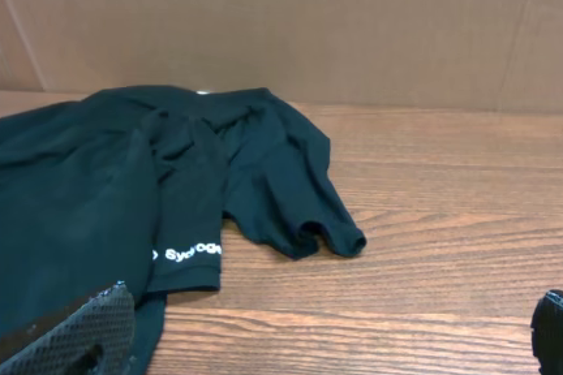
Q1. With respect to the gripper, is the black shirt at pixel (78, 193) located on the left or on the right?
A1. Left, no doubt.

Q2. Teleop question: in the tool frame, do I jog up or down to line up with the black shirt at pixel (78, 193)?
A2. You'd move down.

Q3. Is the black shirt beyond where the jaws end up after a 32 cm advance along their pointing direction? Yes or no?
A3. no

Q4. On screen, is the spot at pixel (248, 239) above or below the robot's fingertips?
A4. The spot at pixel (248, 239) appears above the robot's fingertips in the image.

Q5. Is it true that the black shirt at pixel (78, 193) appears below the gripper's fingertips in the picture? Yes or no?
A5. No.

